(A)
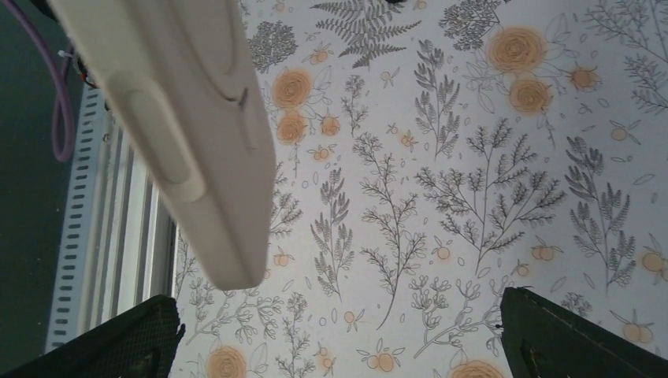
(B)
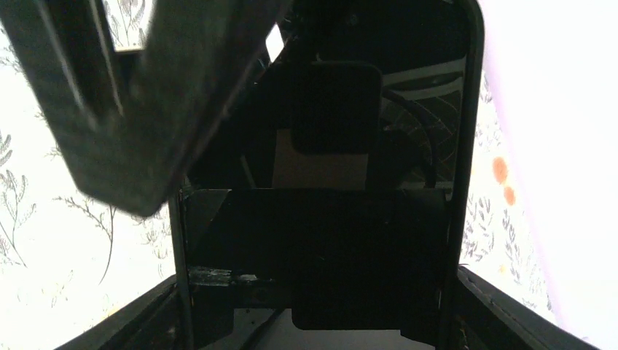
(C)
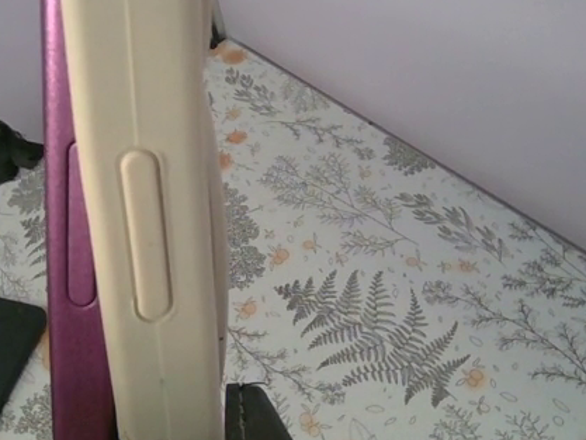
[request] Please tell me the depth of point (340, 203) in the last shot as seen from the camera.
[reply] 57.1 centimetres
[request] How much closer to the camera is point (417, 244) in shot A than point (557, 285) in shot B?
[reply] 18.7 centimetres
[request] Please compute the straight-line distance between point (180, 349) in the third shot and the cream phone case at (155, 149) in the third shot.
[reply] 2.2 centimetres
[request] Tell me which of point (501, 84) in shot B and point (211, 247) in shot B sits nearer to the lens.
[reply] point (211, 247) in shot B
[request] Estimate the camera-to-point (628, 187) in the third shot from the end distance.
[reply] 23.0 centimetres
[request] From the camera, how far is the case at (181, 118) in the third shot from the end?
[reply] 5.9 centimetres
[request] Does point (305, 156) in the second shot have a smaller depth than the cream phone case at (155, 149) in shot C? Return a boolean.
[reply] false
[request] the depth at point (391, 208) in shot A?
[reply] 27.6 centimetres
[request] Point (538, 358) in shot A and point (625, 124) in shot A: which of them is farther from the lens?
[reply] point (625, 124) in shot A
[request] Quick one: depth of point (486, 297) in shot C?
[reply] 49.7 centimetres
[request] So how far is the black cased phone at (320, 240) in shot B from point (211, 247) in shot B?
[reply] 2.9 centimetres
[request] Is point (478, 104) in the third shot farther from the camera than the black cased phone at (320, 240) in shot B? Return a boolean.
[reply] true
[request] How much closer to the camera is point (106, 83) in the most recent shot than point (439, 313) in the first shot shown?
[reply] 20.1 centimetres
